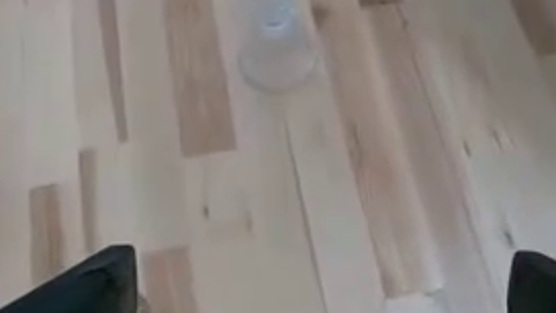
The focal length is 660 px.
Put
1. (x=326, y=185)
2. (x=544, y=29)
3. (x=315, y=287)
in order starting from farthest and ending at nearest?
1. (x=544, y=29)
2. (x=326, y=185)
3. (x=315, y=287)

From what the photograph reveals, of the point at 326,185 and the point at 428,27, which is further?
the point at 428,27

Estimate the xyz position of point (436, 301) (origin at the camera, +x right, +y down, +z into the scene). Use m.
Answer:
(0.115, 0.106, 0.485)

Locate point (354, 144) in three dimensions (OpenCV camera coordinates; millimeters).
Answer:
(62, -10, 546)

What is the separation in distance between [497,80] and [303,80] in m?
0.164

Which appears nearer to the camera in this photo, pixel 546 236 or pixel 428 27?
pixel 546 236

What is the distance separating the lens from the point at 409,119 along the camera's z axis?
553mm

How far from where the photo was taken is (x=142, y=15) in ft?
2.032

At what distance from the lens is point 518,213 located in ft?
1.678

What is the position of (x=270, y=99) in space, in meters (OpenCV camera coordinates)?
(-0.006, -0.049, 0.570)

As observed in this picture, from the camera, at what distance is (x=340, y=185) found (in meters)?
0.531

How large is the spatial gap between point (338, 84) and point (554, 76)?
0.598 ft

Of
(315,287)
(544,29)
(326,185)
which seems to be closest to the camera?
(315,287)

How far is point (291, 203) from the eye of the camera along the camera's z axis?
0.526 metres

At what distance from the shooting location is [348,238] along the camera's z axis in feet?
1.675

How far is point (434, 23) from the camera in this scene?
59.4 centimetres

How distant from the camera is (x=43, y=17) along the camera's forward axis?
0.625m

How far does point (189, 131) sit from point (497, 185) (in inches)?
10.00

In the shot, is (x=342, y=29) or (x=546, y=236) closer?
(x=546, y=236)

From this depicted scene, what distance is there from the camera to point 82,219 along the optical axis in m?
0.530

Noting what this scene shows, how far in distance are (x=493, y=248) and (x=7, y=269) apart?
0.377 metres

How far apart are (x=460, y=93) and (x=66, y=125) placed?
1.111 ft

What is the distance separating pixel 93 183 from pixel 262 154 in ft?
0.467
